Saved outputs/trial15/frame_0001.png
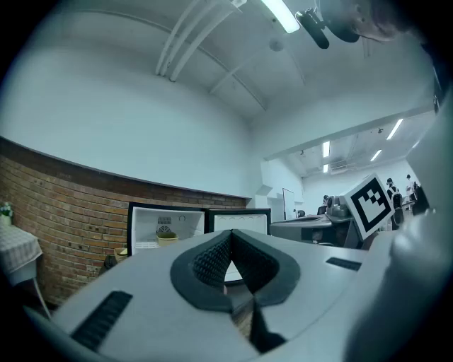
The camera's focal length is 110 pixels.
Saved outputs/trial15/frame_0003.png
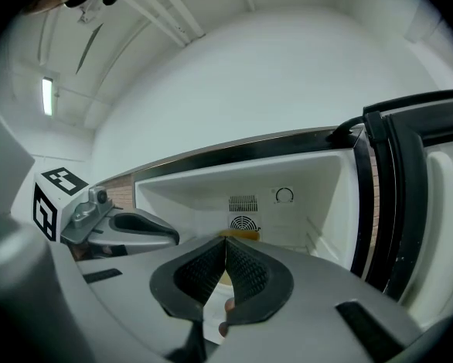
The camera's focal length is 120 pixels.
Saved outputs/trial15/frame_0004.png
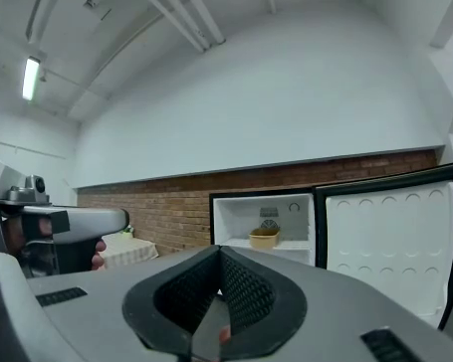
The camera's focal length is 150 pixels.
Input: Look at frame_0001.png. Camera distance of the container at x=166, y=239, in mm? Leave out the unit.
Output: 482
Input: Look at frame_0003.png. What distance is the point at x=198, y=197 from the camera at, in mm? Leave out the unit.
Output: 412
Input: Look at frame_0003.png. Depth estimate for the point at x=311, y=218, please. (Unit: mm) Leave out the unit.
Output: 217
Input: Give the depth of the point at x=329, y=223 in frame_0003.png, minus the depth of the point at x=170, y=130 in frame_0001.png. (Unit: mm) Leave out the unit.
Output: -859
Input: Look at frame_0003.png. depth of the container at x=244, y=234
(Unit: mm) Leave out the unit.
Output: 332
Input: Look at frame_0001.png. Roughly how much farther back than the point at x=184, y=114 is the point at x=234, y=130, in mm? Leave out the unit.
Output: 648
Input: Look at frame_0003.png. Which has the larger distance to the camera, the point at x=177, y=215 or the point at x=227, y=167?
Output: point at x=177, y=215
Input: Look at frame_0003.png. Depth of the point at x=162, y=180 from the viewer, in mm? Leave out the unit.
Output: 191
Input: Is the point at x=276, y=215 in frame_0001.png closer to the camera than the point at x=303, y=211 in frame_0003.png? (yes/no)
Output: no
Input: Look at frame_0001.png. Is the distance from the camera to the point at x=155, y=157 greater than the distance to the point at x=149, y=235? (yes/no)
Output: yes
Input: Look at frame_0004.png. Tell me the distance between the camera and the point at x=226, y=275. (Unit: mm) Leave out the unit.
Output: 96
